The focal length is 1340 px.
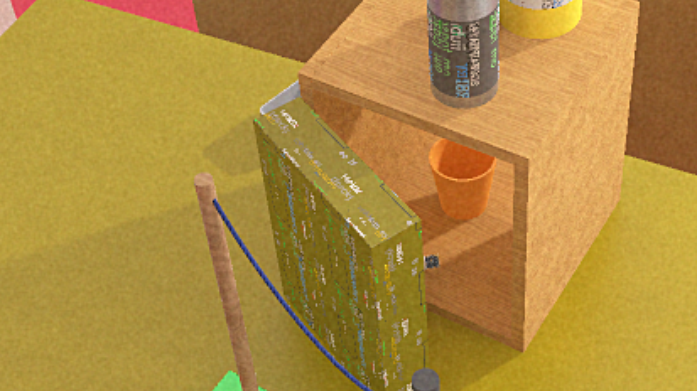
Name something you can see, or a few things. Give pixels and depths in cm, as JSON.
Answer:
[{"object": "box", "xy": [345, 251], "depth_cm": 131.0}, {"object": "cup", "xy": [461, 164], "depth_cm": 162.7}, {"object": "bottle", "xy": [463, 22], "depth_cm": 123.8}]

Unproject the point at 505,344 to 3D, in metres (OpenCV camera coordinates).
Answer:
(0.175, 0.166, 1.507)

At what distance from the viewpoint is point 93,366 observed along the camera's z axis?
5.020ft

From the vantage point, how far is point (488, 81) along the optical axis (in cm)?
130.5

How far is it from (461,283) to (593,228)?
0.558ft

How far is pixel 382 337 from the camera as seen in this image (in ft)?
4.41

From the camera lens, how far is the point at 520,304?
4.715ft

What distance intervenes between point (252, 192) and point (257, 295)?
0.541ft

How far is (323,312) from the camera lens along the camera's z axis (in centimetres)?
147.2

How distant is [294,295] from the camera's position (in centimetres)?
154.0

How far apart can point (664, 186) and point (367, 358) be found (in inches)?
18.60

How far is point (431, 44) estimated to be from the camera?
1287mm

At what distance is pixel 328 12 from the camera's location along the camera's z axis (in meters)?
2.28

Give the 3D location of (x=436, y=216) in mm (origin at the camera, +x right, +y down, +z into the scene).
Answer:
(106, 25, 1622)
